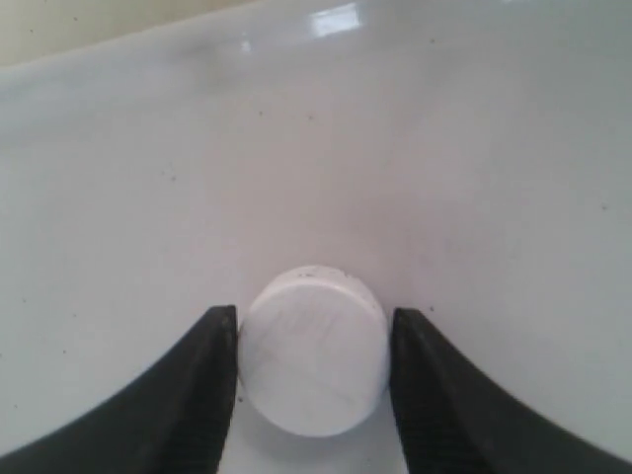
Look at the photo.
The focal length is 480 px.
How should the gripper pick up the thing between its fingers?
Close both fingers gently and evenly on its sides so it doesn't slip or tip.
The small white bottle cap at column 314, row 360 is how far from the camera?
4.2 in
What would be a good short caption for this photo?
Gripper closing in on a round object
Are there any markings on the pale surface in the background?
Yes, it's dotted with small dark specks.
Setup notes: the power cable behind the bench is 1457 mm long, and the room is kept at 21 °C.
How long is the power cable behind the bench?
According to the setup notes, the power cable is 1457 mm long.
